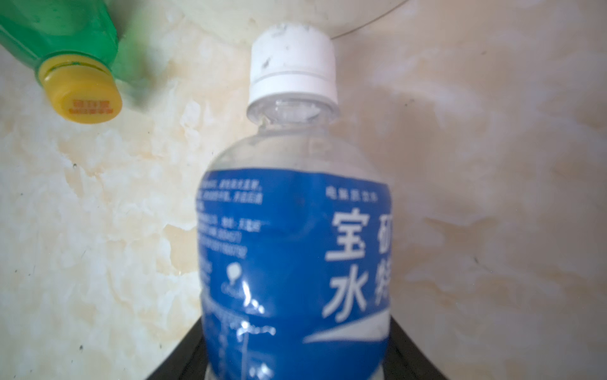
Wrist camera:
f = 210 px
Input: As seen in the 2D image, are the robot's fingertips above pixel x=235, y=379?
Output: yes
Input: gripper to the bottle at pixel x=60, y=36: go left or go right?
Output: left
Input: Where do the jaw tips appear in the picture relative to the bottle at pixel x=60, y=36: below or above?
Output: below
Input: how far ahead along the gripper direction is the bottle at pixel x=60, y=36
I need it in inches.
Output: 3
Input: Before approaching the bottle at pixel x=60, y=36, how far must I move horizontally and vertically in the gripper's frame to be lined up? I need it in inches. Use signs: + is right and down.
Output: [-5, -4]
